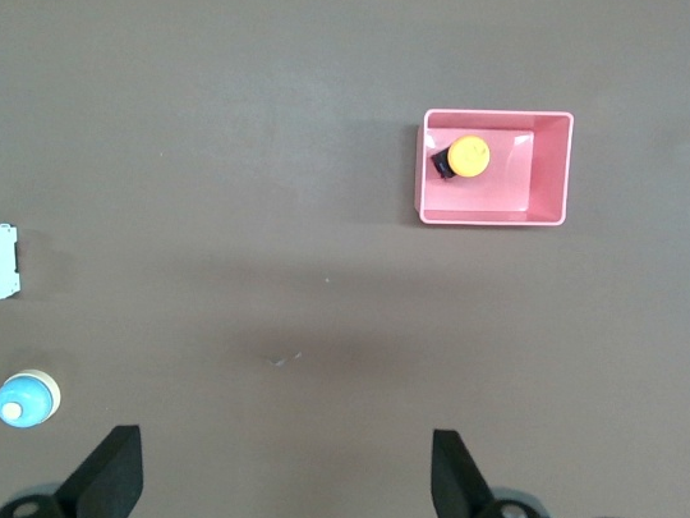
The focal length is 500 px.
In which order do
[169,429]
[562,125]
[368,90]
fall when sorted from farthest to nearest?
[169,429] → [368,90] → [562,125]

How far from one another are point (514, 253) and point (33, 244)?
1.783ft

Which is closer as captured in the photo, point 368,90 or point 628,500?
point 368,90

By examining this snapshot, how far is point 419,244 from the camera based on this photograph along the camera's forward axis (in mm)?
563

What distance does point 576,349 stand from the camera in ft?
1.937

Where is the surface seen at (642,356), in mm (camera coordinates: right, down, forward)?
(352, 115, 596)

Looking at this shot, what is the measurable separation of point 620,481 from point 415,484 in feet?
0.832

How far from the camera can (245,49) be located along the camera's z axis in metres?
0.521

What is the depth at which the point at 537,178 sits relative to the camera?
54.3 cm

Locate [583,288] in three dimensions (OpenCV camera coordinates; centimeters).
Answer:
(27.5, 3.4, 58.0)

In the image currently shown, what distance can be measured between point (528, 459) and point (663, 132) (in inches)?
16.11

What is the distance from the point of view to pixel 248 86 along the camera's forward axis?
0.527m

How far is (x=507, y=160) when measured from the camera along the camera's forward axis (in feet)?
1.814

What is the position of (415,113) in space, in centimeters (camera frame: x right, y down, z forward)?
(7.7, -15.8, 54.1)

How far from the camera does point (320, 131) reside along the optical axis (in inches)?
21.20

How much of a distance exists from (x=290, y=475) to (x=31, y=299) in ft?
1.205

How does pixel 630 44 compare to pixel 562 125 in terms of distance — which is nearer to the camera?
pixel 562 125

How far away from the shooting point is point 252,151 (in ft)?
1.763

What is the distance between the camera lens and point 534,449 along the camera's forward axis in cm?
60.6

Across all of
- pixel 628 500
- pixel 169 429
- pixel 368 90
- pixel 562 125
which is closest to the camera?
pixel 562 125

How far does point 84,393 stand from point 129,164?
27.4 cm

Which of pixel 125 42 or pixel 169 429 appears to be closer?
pixel 125 42

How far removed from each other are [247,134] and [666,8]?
467mm
